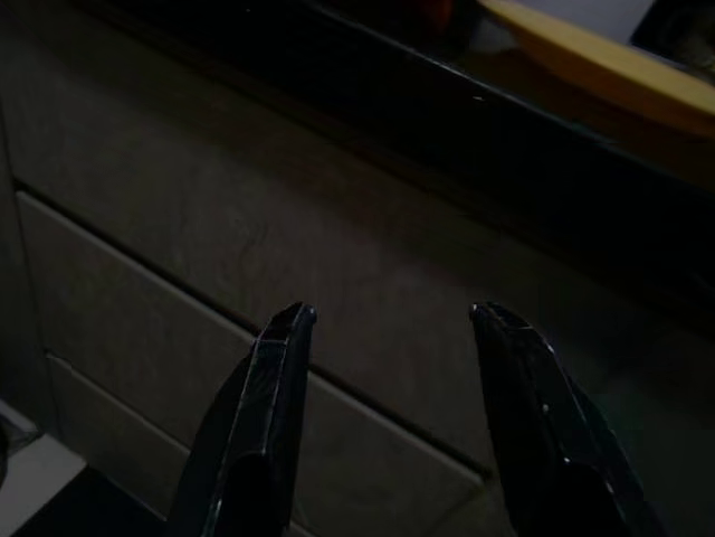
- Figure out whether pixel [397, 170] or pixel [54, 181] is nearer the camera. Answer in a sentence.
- Checking pixel [54, 181] against pixel [397, 170], the one with less depth is pixel [397, 170].
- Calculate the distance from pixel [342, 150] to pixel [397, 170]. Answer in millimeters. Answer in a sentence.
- Pixel [342, 150] and pixel [397, 170] are 32 millimeters apart.
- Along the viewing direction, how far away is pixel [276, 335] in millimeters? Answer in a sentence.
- The estimated depth of pixel [276, 335] from the camera is 91 millimeters.
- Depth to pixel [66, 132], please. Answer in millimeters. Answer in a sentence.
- The scene depth at pixel [66, 132] is 325 millimeters.
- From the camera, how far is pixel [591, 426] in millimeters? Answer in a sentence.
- Looking through the camera, pixel [591, 426] is about 70 millimeters away.
